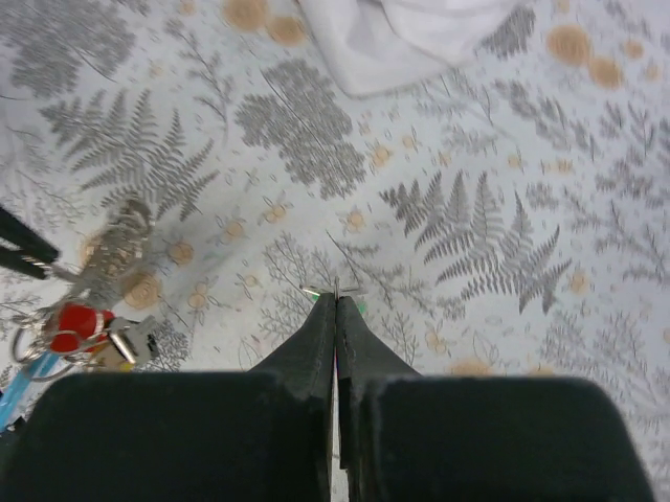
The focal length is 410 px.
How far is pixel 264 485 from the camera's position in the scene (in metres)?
0.03

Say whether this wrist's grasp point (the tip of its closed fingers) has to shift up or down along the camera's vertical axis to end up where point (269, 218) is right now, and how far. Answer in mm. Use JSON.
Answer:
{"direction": "up", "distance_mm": 48}

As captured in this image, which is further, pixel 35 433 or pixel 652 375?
pixel 652 375

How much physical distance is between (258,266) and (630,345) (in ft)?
0.94

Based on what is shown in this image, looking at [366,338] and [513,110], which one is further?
[513,110]

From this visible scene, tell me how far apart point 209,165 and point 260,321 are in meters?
0.13

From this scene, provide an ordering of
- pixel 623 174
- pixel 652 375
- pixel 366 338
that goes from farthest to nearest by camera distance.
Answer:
pixel 623 174, pixel 652 375, pixel 366 338

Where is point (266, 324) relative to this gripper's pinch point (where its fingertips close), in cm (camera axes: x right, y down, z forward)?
(-5.2, 3.2, 14.9)

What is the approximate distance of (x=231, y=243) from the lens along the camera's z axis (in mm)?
311

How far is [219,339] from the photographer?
0.29 m

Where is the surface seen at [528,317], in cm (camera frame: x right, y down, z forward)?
(14.2, 4.6, 30.6)

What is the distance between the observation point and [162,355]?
0.29 m

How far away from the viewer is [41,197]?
31.4cm

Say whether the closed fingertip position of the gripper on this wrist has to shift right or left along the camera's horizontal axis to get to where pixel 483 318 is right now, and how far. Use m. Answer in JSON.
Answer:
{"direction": "right", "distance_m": 0.108}

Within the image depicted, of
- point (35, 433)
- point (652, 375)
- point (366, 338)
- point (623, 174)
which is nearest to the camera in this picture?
point (35, 433)

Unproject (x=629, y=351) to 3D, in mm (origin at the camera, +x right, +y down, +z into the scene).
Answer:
(217, 72, 302)

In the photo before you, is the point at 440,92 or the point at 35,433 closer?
the point at 35,433

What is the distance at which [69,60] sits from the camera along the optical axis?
1.115 feet

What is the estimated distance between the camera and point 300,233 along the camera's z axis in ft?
1.03

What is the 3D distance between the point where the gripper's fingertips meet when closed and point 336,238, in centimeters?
16.7

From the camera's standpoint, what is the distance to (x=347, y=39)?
0.31m

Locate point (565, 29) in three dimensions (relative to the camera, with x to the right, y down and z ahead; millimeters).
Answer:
(202, -202, 361)

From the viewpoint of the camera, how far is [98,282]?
17.3cm

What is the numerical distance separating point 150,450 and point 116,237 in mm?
174

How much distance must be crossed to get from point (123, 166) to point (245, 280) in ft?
0.45

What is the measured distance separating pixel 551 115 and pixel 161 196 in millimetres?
325

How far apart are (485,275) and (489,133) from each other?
12.0cm
